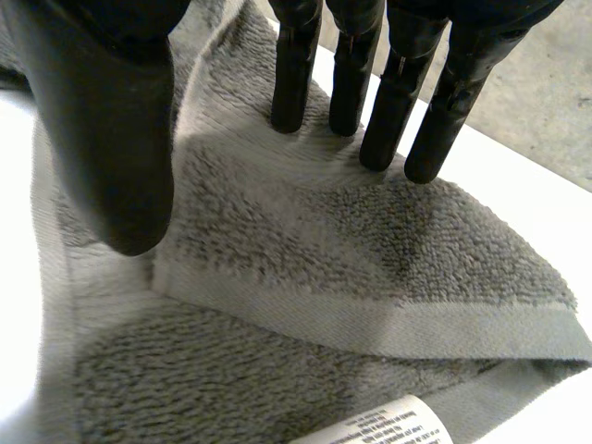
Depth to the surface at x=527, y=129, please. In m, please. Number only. 0.579
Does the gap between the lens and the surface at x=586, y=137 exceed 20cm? yes
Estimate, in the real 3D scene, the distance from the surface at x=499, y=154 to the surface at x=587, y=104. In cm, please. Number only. 13.6
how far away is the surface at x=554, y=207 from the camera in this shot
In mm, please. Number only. 513
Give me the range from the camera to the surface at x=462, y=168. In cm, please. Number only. 49.9
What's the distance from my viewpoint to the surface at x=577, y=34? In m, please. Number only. 0.509
